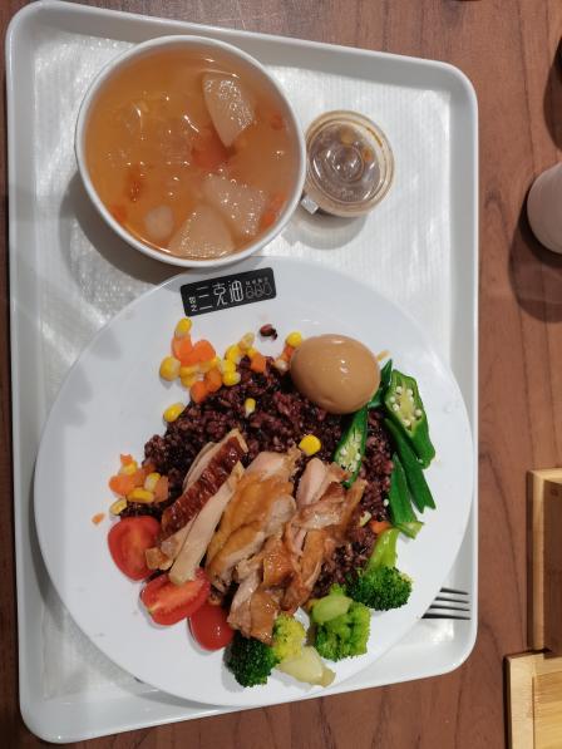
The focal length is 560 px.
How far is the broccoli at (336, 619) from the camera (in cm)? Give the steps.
Edges: (336, 586), (336, 662)
Real size ≈ 4.9 cm
Size in the image = 662 - 586 = 76 px
Distance from the camera = focal length · real size / size in the image = 560 · 4.9 / 76 = 36.1 cm
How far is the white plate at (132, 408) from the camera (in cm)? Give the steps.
Edges: (252, 262), (252, 706)
Real size ≈ 28.6 cm
Size in the image = 706 - 262 = 444 px
Distance from the camera = focal length · real size / size in the image = 560 · 28.6 / 444 = 36.1 cm
